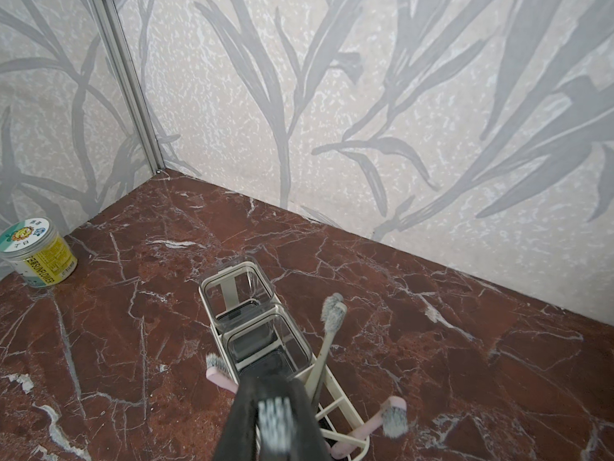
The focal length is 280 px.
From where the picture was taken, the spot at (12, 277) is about 434 mm away.
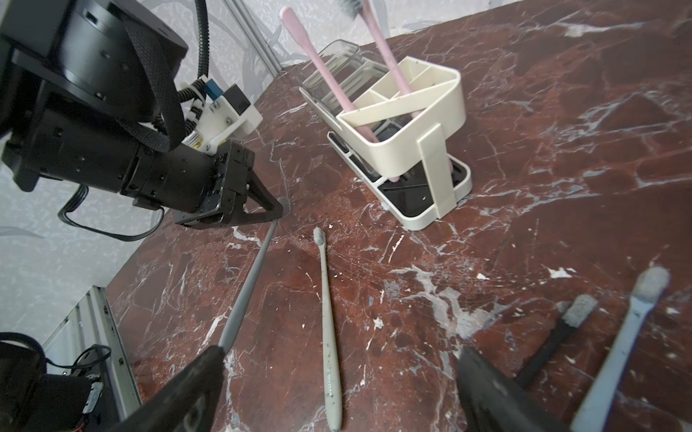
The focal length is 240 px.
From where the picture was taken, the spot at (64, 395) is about 313 mm away.
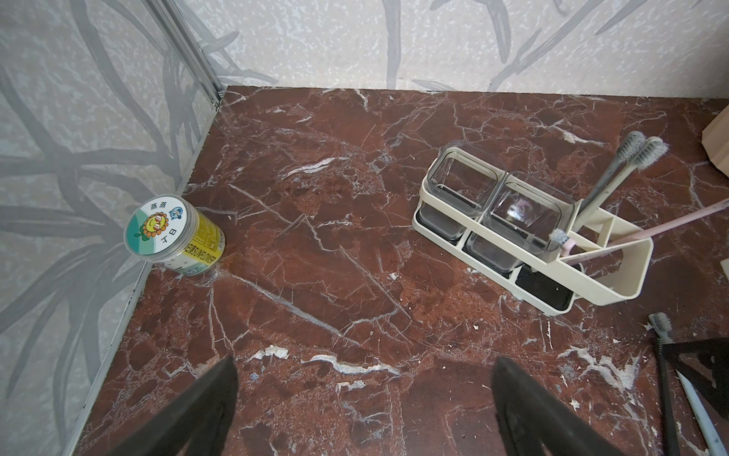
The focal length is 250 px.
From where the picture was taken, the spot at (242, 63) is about 519 mm away.
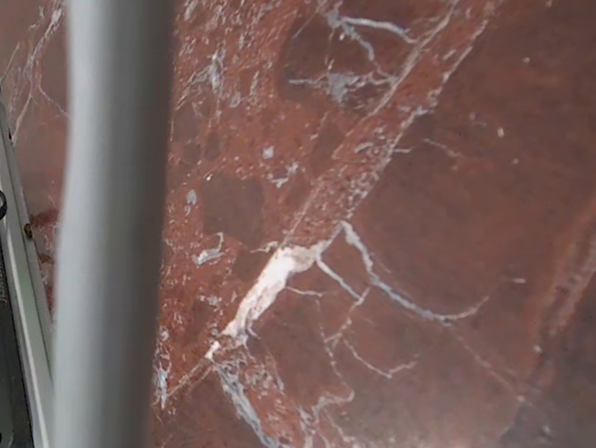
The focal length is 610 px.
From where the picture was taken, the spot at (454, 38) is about 181 mm away.
